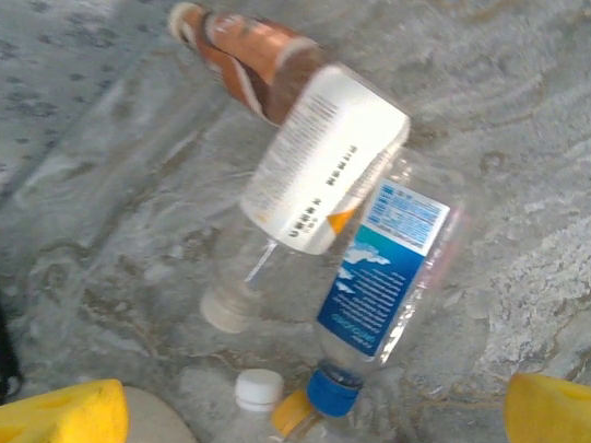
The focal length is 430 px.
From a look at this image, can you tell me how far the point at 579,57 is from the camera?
0.230 m

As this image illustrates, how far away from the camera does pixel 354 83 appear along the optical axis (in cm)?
23.0

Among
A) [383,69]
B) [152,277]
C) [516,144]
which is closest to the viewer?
[516,144]

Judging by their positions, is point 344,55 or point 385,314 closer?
point 385,314

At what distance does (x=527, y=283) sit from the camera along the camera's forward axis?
0.236 meters

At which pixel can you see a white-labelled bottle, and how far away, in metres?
(321, 160), 0.238 metres

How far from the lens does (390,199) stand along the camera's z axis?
0.227 metres

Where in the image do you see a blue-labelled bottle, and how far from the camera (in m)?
(381, 280), 0.225 m

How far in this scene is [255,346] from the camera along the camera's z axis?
0.333 m

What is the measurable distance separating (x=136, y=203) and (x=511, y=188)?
329 mm

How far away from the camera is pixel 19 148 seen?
513 mm

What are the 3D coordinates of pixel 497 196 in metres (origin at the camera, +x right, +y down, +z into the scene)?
(0.120, -0.015, 0.248)

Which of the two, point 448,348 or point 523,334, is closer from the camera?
point 523,334

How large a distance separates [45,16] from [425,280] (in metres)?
0.391

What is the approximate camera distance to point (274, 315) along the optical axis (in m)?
0.326

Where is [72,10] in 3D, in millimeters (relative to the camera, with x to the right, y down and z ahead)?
(-197, -186, 389)

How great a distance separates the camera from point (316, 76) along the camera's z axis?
0.248 meters

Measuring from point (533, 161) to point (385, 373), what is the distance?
160 millimetres

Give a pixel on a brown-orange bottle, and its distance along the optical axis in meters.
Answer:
[250, 56], 0.272 meters

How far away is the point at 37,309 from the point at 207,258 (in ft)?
0.884
